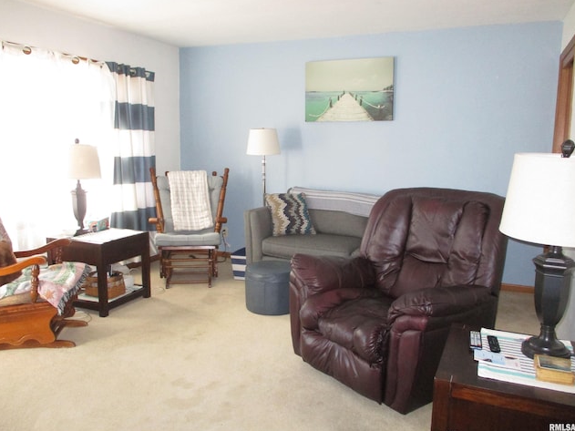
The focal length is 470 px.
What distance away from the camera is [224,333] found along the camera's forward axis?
3282 mm

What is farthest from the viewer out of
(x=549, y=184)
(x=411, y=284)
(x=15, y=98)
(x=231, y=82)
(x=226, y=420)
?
(x=231, y=82)

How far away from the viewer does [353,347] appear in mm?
2362

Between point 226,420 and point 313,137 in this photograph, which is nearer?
point 226,420

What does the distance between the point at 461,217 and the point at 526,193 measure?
1066 millimetres

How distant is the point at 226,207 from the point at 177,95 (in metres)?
1.41

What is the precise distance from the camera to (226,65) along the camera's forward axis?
5.14 meters

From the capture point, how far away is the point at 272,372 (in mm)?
2743

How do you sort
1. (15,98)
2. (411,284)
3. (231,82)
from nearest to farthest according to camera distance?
(411,284)
(15,98)
(231,82)

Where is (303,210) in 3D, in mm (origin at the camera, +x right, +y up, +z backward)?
(158, 44, -4516)

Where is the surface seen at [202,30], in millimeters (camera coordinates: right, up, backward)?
(-804, 1755, -4431)

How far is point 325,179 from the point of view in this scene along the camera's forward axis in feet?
15.9

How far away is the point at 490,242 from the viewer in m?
2.53

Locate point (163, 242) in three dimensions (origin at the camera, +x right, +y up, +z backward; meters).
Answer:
(-1.14, -0.25, -4.28)

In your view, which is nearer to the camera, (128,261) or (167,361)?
(167,361)

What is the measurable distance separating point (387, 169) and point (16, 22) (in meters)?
3.38

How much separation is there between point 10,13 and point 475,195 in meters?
3.57

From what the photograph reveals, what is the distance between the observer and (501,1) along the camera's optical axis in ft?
11.1

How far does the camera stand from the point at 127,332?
3.29 metres

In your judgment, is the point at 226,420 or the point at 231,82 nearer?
the point at 226,420

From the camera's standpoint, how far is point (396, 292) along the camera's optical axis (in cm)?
285

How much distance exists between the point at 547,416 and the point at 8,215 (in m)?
3.73

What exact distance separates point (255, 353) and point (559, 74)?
335cm
